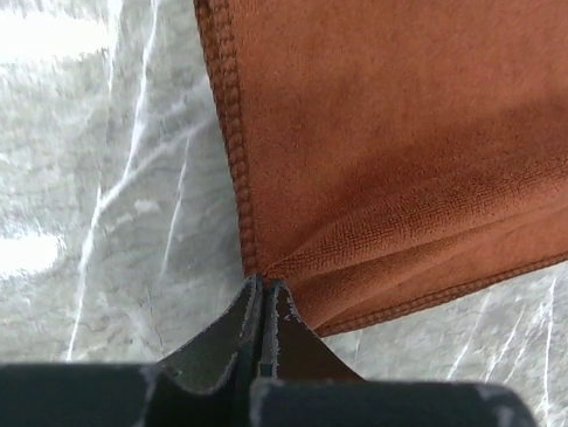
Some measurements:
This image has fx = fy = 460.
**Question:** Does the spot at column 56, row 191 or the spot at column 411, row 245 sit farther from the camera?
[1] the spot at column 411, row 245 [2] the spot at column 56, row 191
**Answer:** 1

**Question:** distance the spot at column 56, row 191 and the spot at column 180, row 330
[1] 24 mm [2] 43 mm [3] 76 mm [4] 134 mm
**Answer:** 3

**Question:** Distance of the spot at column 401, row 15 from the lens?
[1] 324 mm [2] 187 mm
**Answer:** 2

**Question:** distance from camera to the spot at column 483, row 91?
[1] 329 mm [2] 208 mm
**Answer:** 2

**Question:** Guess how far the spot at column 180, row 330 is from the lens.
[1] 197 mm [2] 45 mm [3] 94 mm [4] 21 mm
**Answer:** 1

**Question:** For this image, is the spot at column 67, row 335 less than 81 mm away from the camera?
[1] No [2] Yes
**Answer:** 1

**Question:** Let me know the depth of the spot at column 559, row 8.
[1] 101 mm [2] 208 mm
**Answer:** 2

